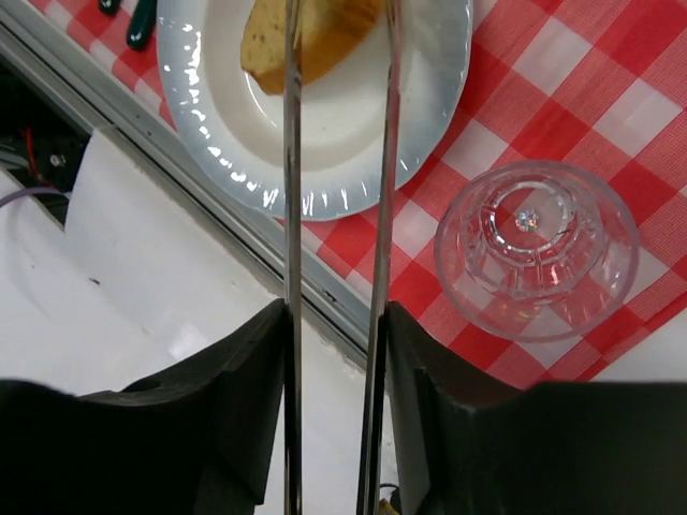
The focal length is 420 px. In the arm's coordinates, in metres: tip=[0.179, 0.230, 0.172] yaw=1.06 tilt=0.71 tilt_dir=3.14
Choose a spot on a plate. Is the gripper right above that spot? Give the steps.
Plate: pixel (215, 129)
Where the gripper would land: (432, 229)
Error right in the image ≈ -0.145 m
Error up in the image ≈ 0.065 m
Image right, in the arm's axes = (cos(yaw), sin(yaw)) = (cos(1.06), sin(1.06)) = (0.489, 0.872)
Image up, in the arm's axes = (-sin(yaw), cos(yaw)) = (-0.872, 0.489)
Move = error right · image right + error up · image up = -0.145 · (0.489, 0.872) + 0.065 · (-0.872, 0.489) = (-0.128, -0.095) m
Goal = tip + move = (0.179, 0.230) + (-0.128, -0.095) = (0.051, 0.135) m
Distance to move = √((-0.128)² + (-0.095)²) = 0.159 m
Lined up (within 0.02 m)? 0.159 ≥ 0.02, so no
